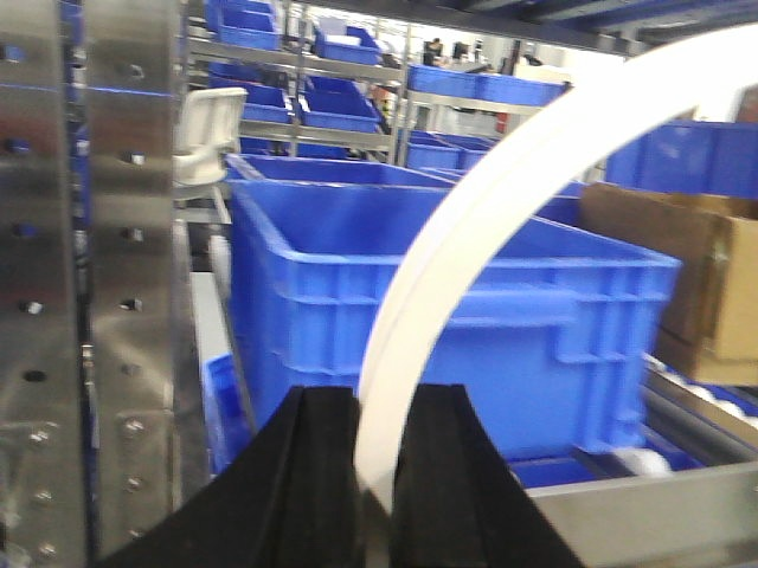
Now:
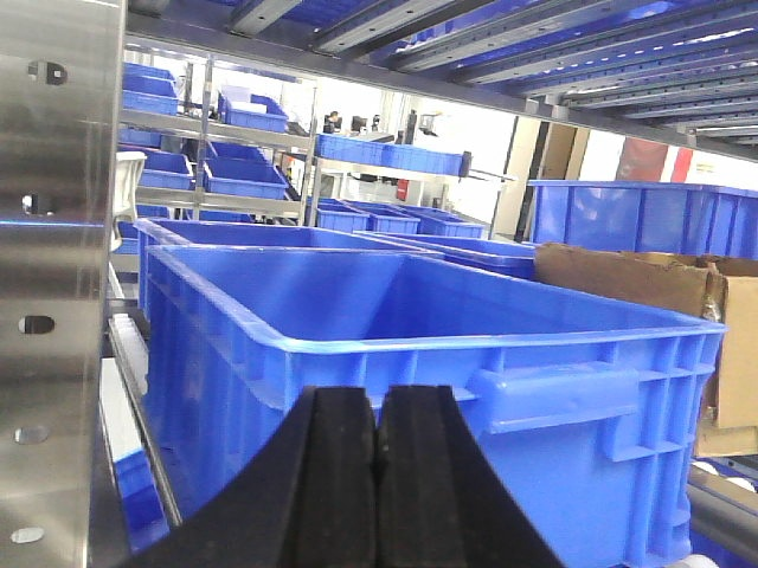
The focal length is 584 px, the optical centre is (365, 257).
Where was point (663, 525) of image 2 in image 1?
[612, 420]
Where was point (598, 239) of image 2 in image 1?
[669, 179]
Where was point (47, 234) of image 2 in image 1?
[138, 179]
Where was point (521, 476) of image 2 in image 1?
[479, 365]
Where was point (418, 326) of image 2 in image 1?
hidden
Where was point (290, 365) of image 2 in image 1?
[296, 270]
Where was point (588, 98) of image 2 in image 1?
[667, 32]
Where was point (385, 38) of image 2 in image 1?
out of view
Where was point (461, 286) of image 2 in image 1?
hidden
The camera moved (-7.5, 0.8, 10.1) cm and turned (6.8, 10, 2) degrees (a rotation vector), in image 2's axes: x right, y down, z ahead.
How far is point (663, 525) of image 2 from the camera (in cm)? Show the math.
In image 1: (612, 420)
Lens distortion: small
With the camera's turn undone = (612, 420) rotated by (-6.8, -10, -2) degrees = (513, 479)
Parallax in x = 513 − 663 = -150 px
Pixels from centre = 513 − 365 = 148 px
Depth = (focal length × move right − pixels from centre × move ahead) ÷ parallax = (584 × (-7.5) − 148 × 10.1) ÷ (-150) = (-4380 − 1494.8) ÷ (-150) = -5874.8 ÷ (-150) = 39.2 cm
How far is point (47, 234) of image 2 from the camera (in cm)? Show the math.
In image 1: (138, 179)
Lens distortion: small
With the camera's turn undone = (138, 179) rotated by (-6.8, -10, -2) degrees = (12, 256)
Parallax in x = 12 − 47 = -35 px
Pixels from centre = 12 − 365 = -353 px
Depth = (focal length × move right − pixels from centre × move ahead) ÷ parallax = (584 × (-7.5) − (-353) × 10.1) ÷ (-35) = (-4380 − (-3565.3)) ÷ (-35) = -814.7 ÷ (-35) = 23.3 cm
